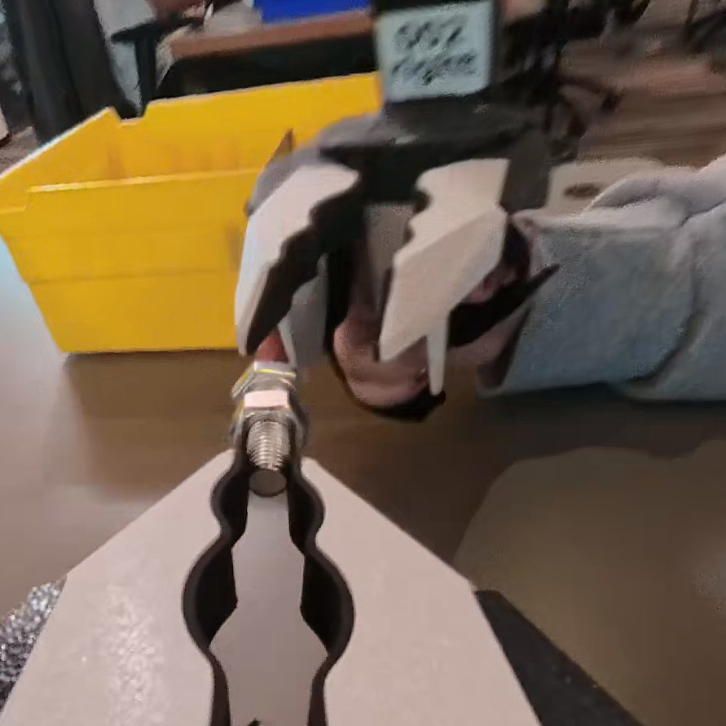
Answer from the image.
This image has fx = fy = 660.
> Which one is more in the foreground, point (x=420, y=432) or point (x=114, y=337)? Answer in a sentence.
The nearer one is point (x=420, y=432).
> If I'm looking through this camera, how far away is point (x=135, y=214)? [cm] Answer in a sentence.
Its depth is about 36.4 cm.
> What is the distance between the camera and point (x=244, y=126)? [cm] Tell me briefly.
About 54.6 cm.
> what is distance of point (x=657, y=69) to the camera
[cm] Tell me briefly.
Roughly 418.5 cm.
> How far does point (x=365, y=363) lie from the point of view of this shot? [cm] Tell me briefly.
About 27.8 cm from the camera.
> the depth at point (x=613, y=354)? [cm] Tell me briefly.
33.4 cm.
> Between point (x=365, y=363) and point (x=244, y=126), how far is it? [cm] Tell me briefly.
About 33.2 cm.
